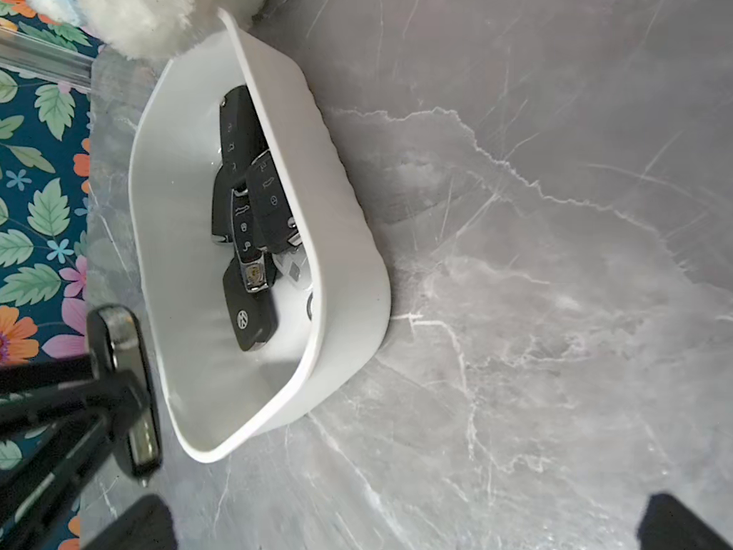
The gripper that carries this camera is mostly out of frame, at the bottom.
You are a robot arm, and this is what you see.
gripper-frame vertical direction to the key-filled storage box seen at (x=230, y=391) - down
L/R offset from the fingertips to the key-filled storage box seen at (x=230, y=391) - 0.106 m to the left
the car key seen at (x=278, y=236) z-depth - 0.276 m
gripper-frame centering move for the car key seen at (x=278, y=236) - 0.064 m to the left; 0.029 m down
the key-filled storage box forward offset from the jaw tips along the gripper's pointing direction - 0.185 m
